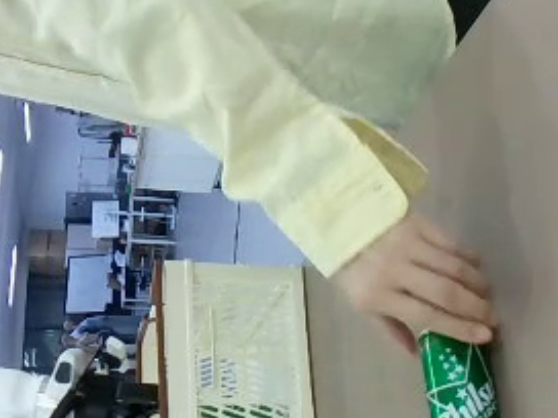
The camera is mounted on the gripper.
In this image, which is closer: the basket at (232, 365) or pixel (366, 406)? pixel (366, 406)
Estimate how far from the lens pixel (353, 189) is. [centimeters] 52.8 cm
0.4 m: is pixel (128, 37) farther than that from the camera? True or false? true
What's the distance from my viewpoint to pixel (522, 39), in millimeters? 540 mm
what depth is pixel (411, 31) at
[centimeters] 74.1 cm
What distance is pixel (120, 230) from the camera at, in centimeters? 523.3 cm
